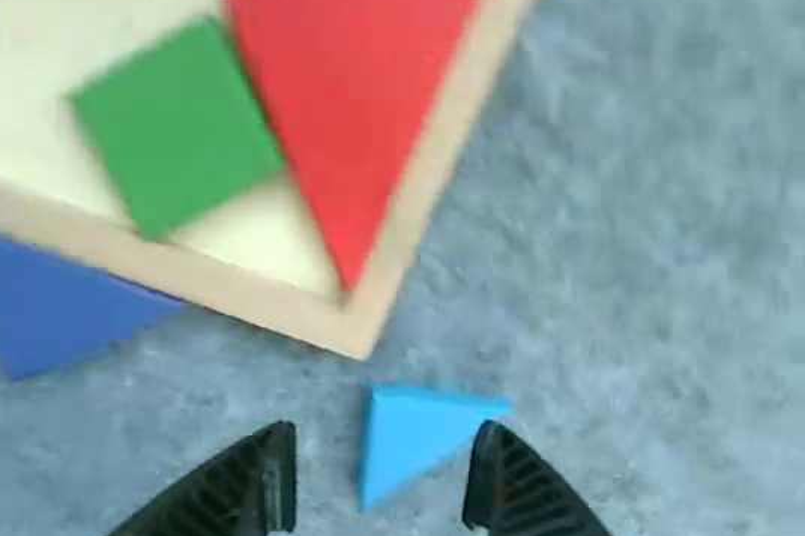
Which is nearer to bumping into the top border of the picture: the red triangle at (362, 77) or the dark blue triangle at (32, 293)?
the red triangle
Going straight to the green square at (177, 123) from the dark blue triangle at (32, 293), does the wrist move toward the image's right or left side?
right
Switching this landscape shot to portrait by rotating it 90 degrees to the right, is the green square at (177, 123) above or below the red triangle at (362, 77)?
above
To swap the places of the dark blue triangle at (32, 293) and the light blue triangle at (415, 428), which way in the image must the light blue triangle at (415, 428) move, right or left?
left
